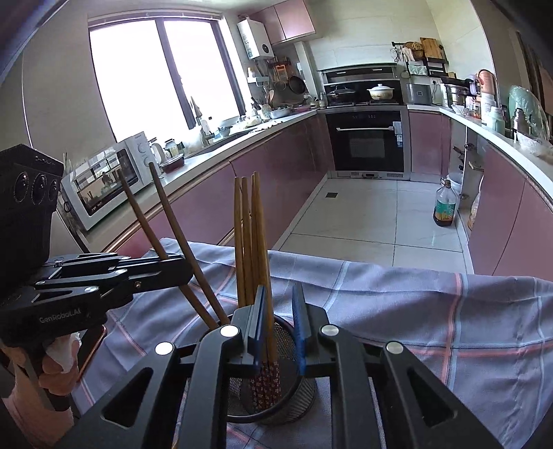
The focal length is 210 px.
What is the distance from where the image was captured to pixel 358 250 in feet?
4.354

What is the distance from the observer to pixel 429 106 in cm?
125.4

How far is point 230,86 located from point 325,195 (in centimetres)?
154.0

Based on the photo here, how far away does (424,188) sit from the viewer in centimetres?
166.8

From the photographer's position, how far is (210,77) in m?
1.520

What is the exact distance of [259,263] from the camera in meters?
0.142

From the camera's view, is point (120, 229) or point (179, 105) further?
point (179, 105)

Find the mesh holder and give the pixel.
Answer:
(300,398)

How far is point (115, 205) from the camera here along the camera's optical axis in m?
0.691

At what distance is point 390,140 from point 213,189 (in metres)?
1.745

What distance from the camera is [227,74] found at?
5.500ft

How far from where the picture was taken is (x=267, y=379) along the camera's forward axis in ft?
0.440

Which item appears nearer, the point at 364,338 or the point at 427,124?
the point at 364,338

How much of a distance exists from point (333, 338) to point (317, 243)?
57.02 inches

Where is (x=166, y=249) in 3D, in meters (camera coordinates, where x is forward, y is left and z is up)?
(0.457, 0.267, -0.024)

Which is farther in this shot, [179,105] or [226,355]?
[179,105]

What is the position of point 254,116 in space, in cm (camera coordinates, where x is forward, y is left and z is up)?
(181.3, 22.9, 118.9)

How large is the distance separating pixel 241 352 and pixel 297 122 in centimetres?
181.4
